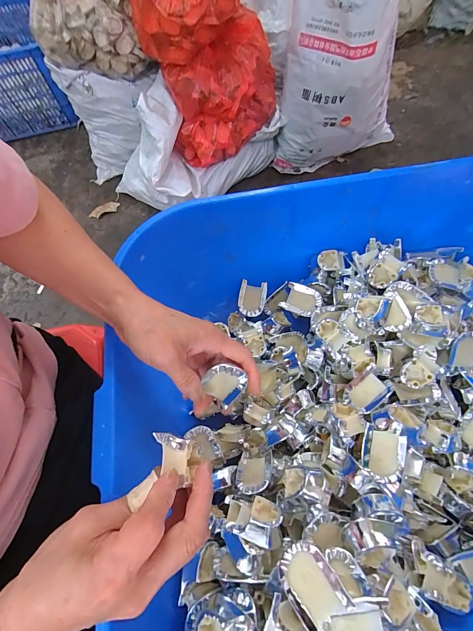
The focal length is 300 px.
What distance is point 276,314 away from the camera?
451mm

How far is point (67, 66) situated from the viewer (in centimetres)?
94.9

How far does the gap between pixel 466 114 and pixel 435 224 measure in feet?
4.075

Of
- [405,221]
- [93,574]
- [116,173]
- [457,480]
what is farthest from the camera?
[116,173]

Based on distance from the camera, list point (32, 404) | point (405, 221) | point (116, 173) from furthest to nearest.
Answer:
point (116, 173) → point (405, 221) → point (32, 404)

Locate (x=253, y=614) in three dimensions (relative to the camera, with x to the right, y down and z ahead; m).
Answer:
(0.013, 0.240, 0.240)

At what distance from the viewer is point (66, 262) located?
0.249m

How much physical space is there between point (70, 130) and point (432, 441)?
64.95 inches

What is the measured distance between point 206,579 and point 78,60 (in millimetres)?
1301

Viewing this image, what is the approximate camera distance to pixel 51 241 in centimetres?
24.5

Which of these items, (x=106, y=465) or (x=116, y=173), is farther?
(x=116, y=173)

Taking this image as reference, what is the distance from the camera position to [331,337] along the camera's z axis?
1.204 feet

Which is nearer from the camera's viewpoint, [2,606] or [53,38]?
[2,606]

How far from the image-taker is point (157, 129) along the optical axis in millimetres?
927

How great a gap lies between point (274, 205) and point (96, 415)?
31.4 cm

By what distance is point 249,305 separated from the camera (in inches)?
17.75

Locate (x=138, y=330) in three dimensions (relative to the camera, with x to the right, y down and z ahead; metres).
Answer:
(-0.080, 0.012, 0.243)

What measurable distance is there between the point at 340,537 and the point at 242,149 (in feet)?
3.713

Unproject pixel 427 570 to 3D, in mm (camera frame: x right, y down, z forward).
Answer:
(183, 245, 287)

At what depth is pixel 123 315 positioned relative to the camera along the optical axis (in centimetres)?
24.7

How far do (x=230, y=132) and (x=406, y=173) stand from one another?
0.791 metres

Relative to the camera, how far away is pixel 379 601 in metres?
0.216

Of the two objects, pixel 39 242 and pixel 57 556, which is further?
pixel 39 242
